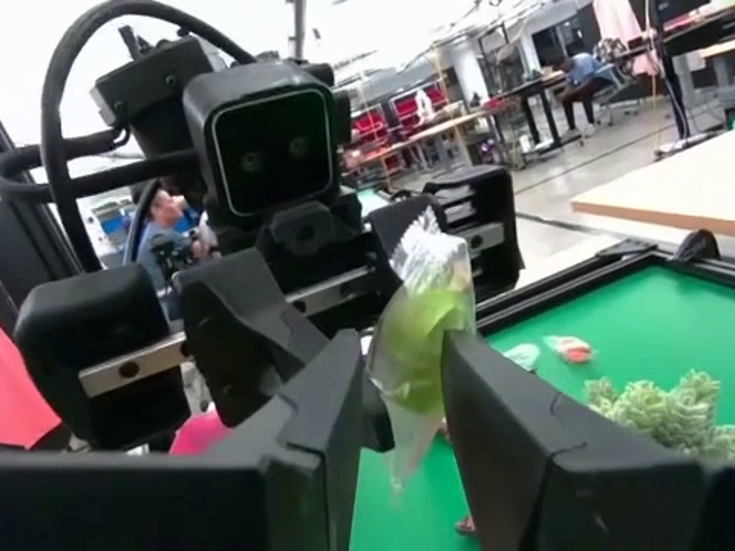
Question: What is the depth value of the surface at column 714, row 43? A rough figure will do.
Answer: 10ft.

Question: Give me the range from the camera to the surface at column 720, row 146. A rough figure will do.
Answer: 3ft.

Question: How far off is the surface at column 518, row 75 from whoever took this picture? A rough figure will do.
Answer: 16ft.

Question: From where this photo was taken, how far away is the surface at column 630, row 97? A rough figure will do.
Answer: 15ft.

